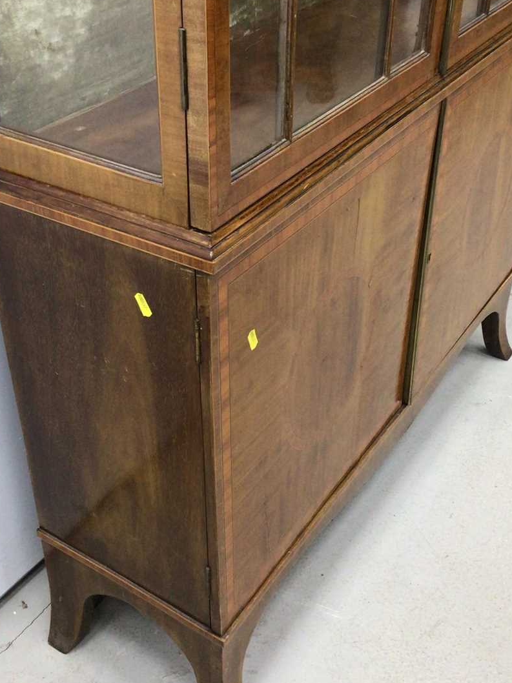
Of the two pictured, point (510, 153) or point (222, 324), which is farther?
point (510, 153)

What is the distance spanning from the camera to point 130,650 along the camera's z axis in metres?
1.49

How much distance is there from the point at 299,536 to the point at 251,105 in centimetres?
71

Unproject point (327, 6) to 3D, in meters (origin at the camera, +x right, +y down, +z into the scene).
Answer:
(0.08, -0.39, 1.03)

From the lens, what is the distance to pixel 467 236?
168 cm

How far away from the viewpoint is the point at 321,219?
110 centimetres

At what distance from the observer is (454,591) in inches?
62.7

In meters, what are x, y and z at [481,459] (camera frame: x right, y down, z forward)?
(0.47, 0.24, 1.87)

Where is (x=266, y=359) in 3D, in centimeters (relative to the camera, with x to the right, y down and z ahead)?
(1, 2, 109)

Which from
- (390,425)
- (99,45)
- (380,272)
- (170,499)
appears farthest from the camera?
(390,425)

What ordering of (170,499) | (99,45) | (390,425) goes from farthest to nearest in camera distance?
(390,425) > (170,499) > (99,45)

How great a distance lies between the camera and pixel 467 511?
175 cm

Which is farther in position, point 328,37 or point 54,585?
point 54,585

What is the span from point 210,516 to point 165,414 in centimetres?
15

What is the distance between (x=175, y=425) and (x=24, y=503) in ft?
1.78

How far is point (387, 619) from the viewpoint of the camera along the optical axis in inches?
60.6

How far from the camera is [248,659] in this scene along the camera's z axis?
147cm

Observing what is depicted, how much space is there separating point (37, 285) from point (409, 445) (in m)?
1.05

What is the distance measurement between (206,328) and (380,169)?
42 centimetres

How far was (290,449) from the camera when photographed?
1248 millimetres

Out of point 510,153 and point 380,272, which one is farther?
point 510,153

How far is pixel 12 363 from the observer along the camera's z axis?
1215 millimetres

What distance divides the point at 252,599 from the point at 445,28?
0.87m
